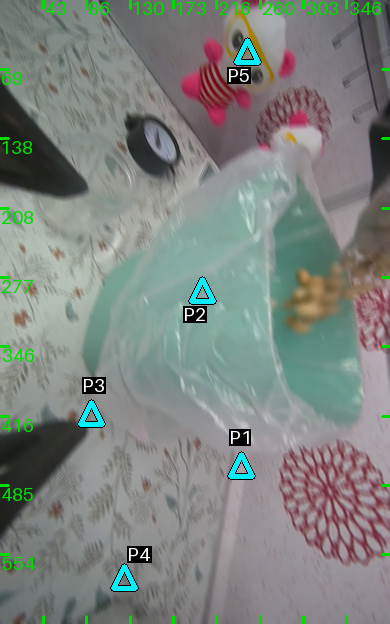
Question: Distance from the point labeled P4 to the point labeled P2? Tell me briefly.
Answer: Estimated: 39.9 centimetres.

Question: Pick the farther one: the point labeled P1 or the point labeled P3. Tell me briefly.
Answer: Farther: the point labeled P1

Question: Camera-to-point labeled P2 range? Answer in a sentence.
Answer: Its depth is about 14.9 centimetres.

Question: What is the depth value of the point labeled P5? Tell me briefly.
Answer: Somewhere near 40.9 centimetres.

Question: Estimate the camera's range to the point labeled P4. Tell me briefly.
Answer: Somewhere near 30.3 centimetres.

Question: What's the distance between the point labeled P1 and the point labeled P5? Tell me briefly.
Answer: Best guess: 81.6 centimetres.

